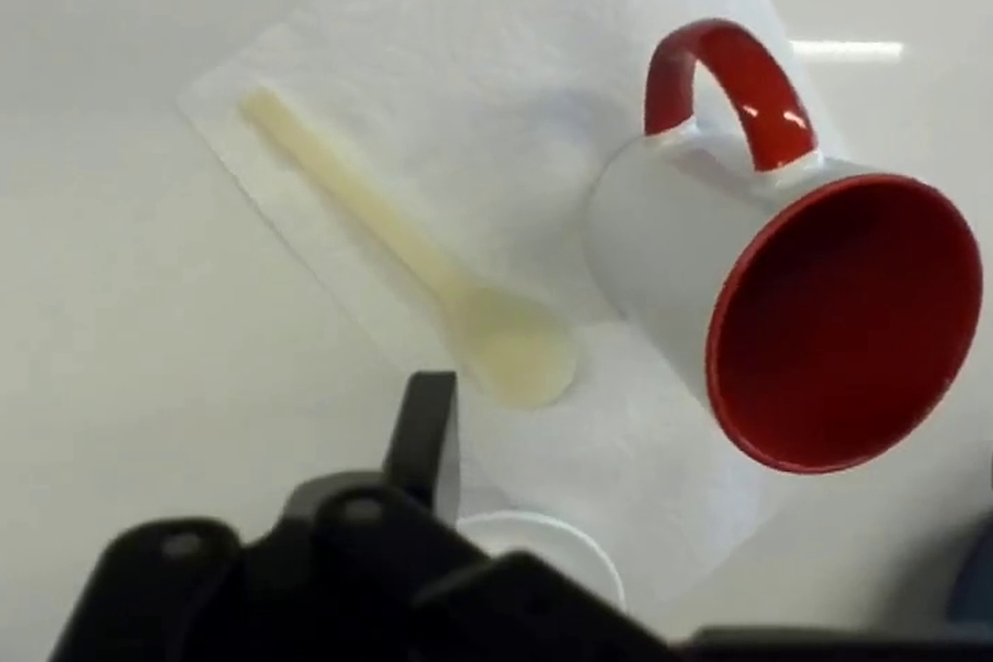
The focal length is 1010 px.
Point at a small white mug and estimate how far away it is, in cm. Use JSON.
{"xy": [851, 272], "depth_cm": 31.6}
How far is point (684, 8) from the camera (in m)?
0.343
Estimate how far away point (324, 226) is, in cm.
32.8
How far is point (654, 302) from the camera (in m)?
0.305
